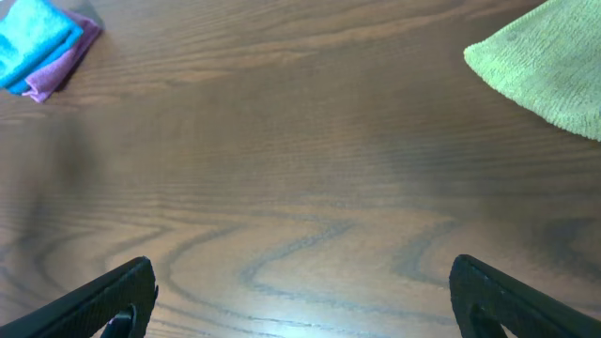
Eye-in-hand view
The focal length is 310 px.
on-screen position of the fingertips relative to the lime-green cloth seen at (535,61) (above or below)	below
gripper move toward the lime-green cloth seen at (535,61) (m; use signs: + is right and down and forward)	0.173, -0.050, 0.162
